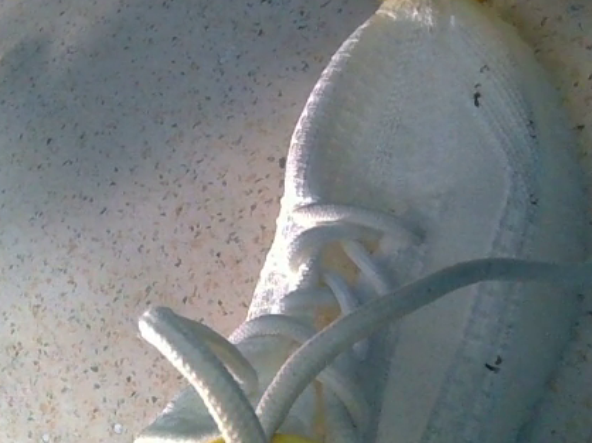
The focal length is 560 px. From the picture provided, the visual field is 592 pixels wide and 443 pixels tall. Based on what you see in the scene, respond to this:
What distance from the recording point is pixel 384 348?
0.462ft

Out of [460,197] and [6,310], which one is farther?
[6,310]

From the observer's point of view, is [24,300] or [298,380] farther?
[24,300]

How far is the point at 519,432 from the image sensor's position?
15.2 centimetres

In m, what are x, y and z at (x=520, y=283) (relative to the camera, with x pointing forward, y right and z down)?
(0.149, 0.059, 0.017)

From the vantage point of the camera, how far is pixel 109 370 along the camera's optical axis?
0.750 feet

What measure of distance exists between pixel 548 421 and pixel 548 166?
0.071 m

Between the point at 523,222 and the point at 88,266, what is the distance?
19.2 centimetres

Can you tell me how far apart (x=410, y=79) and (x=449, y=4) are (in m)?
0.025

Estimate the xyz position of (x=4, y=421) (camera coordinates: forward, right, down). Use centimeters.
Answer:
(24.4, -13.6, 9.3)

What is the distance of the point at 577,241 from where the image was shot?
0.164 metres

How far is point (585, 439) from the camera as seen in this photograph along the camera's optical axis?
0.493 ft

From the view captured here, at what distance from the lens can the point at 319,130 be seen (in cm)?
17.9

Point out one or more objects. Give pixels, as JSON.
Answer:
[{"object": "white lace", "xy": [215, 388]}]

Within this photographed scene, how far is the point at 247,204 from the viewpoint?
23.0 cm

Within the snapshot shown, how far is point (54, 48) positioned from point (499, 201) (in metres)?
0.294

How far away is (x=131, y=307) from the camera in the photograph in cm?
23.6
